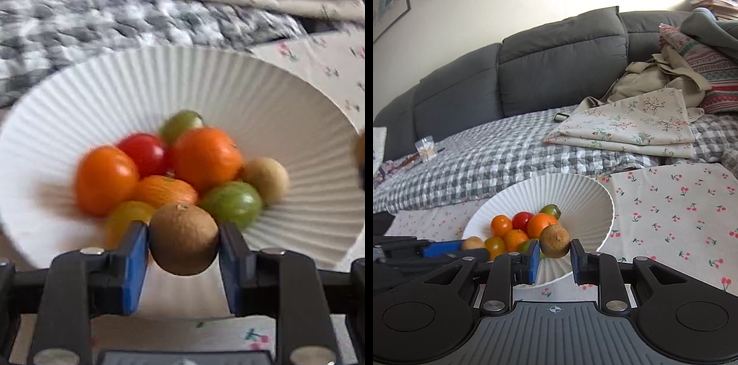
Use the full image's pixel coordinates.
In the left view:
Compared to 0.01 m, is the pale round fruit at x=266, y=181 wider? Yep.
Find which of the white ribbed bowl at x=85, y=99 and the red tomato at x=143, y=151 lies farther from the camera. white ribbed bowl
Find the distance between the pale round fruit at x=266, y=181 and the red tomato at x=143, y=151. Use metres. 0.070
How long is the pale round fruit at x=266, y=181 from one end to the other in metres? 0.029
